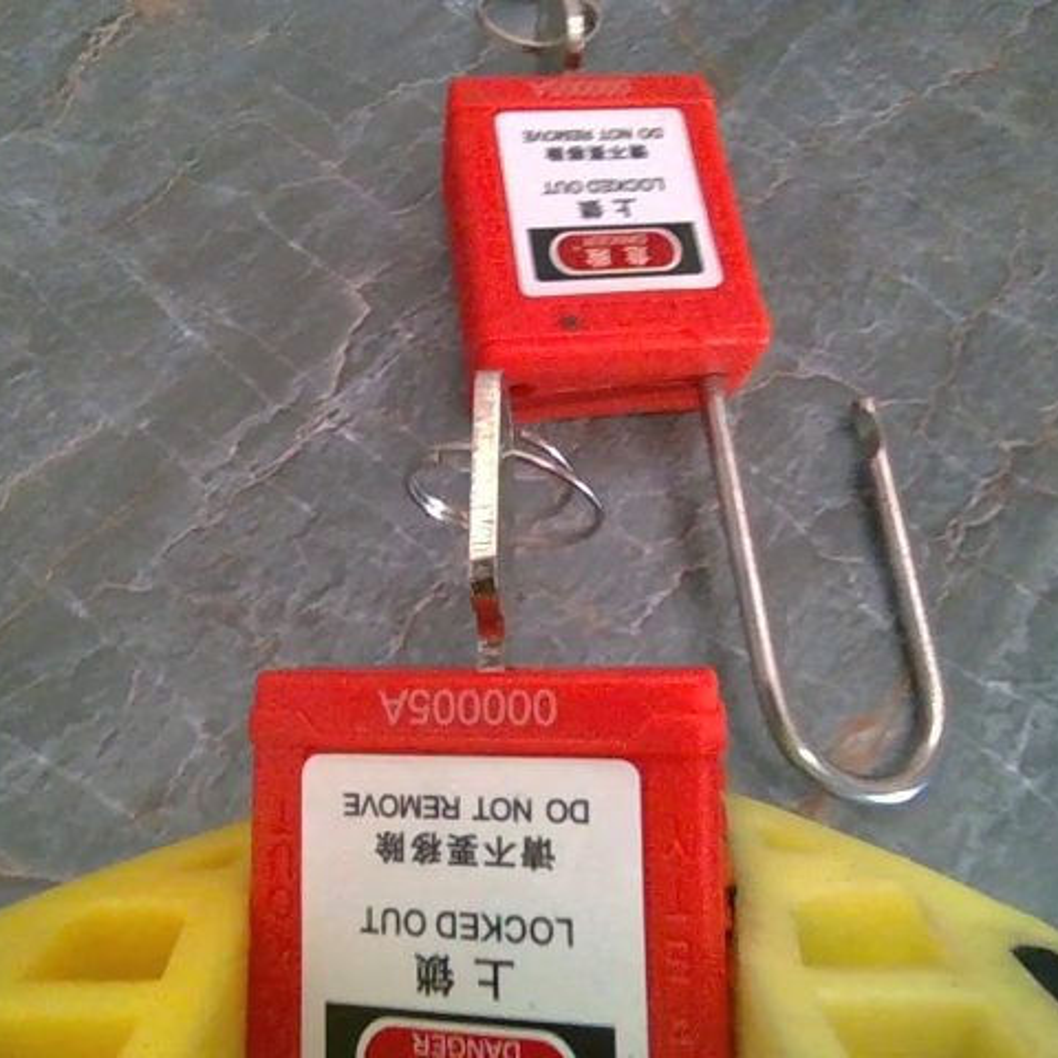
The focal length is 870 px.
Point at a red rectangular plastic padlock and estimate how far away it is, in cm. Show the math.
Position in the image: (488, 849)
Edge pixels: (252, 864), (726, 864)
Size in the image = 726 − 252 = 474 px
Real size ≈ 3.7 cm
Distance = focal length × real size / size in the image = 870 × 3.7 / 474 = 6.8 cm
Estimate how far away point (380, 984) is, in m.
0.07
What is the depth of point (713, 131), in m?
0.12
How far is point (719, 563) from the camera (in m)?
0.12
